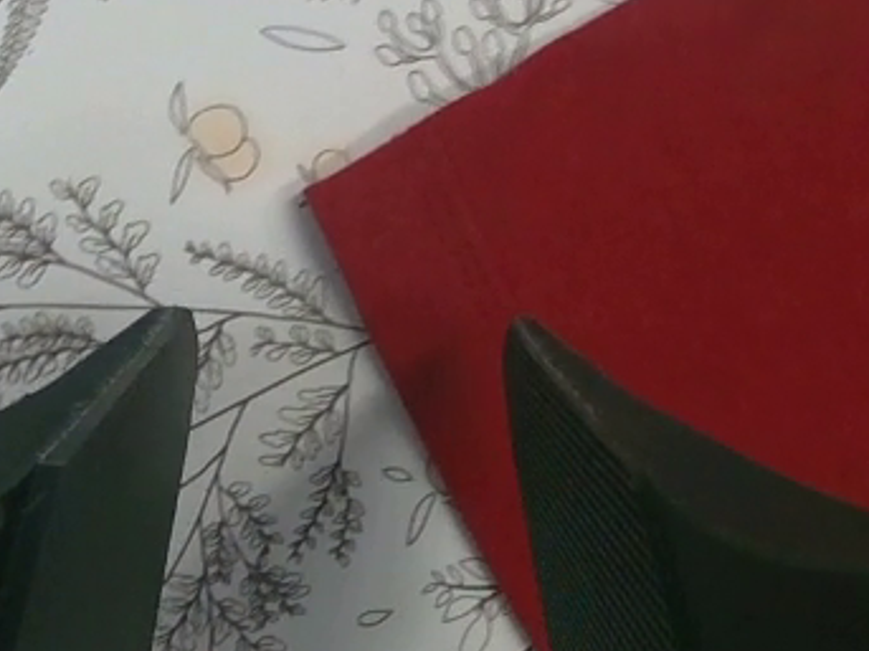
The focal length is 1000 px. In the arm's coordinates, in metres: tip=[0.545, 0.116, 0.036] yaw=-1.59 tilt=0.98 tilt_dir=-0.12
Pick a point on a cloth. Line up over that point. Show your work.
Cloth: pixel (839, 193)
Where the gripper would land: (325, 334)
Error right in the image ~ 0.094 m
Error up in the image ~ 0.026 m
Image right, in the arm's axes = (cos(yaw), sin(yaw)) = (cos(-1.59), sin(-1.59)) = (-0.019, -1.000)
Image up, in the arm's axes = (-sin(yaw), cos(yaw)) = (1.000, -0.019)
Move = error right * image right + error up * image up = 0.094 * (-0.019, -1.000) + 0.026 * (1.000, -0.019) = (0.024, -0.094) m
New position = tip + move = (0.545, 0.116) + (0.024, -0.094) = (0.569, 0.022) m
Distance to move = sqrt(0.024**2 + (-0.094)**2) = 0.097 m
Lined up before the move (within 0.02 m)? 0.097 >= 0.02, so no
